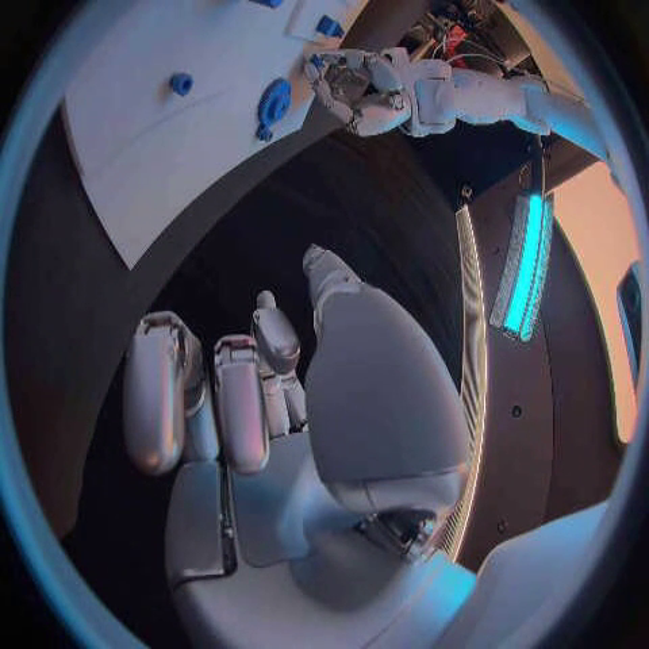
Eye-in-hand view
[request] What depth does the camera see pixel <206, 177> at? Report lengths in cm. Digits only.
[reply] 18.3
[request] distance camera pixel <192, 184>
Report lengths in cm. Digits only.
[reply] 16.6
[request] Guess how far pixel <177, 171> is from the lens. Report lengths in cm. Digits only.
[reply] 12.9
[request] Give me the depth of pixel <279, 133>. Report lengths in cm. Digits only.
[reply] 26.8
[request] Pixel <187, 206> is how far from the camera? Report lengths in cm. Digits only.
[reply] 18.3
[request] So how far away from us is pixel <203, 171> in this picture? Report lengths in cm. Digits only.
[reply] 16.9
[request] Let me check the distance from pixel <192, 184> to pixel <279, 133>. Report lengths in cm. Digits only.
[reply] 19.8
